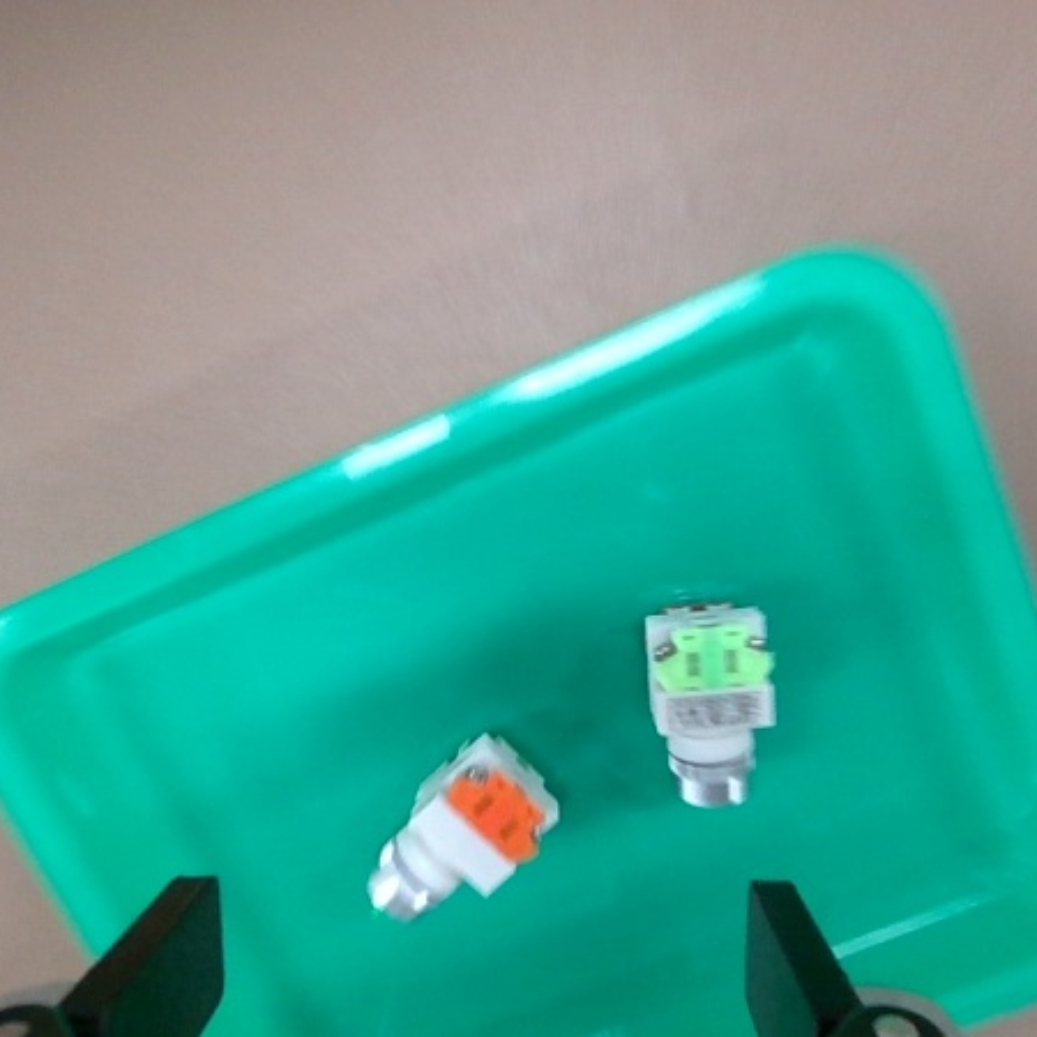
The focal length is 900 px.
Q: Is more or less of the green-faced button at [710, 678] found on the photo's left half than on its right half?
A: less
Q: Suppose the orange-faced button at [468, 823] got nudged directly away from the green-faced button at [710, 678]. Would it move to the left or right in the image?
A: left
